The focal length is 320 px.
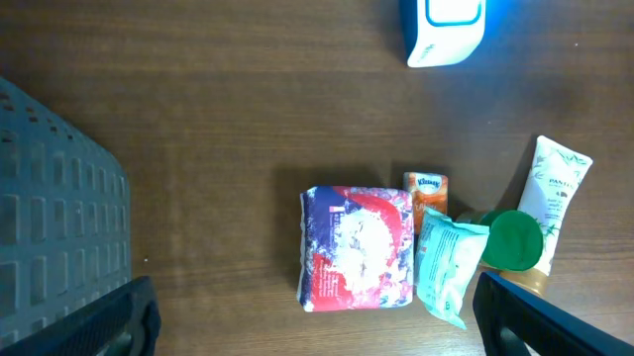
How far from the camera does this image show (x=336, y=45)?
437mm

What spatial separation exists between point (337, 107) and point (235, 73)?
13.9 cm

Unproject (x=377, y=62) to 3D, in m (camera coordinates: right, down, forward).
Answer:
(0.082, -0.159, 0.441)

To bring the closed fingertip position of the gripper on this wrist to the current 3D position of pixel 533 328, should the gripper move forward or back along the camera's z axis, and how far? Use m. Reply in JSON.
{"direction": "back", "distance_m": 0.026}

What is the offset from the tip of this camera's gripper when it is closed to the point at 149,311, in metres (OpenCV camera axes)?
(-0.049, 0.006, -0.001)

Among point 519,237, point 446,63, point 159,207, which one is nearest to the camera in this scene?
point 519,237

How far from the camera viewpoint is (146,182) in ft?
1.258

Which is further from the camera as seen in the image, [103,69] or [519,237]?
[103,69]

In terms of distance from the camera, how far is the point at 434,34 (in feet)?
1.282

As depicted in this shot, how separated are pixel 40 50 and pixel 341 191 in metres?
0.402

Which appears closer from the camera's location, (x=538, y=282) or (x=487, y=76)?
(x=538, y=282)

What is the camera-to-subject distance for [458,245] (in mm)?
343

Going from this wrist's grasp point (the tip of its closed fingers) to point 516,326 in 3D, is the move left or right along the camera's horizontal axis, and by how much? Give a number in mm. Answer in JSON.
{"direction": "right", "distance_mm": 47}

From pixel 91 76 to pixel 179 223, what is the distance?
0.697ft

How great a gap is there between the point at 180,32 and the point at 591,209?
615 mm

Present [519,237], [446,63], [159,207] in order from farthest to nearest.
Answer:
[446,63]
[159,207]
[519,237]

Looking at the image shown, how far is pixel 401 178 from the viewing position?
1.391ft

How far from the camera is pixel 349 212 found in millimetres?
350

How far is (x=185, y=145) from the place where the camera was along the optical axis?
1.295 ft

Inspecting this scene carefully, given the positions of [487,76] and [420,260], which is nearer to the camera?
[420,260]

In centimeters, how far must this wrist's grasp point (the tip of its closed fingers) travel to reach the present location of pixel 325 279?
25.3

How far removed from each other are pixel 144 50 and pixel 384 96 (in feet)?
1.037

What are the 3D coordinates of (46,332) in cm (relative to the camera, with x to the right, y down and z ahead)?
(-5.6, 3.2, 6.5)

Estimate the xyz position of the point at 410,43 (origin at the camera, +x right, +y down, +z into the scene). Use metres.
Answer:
(0.122, -0.180, 0.424)

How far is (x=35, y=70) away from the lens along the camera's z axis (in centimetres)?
38.3

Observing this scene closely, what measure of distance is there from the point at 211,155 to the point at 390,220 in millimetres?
228

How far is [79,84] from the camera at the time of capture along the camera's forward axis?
1.272 ft
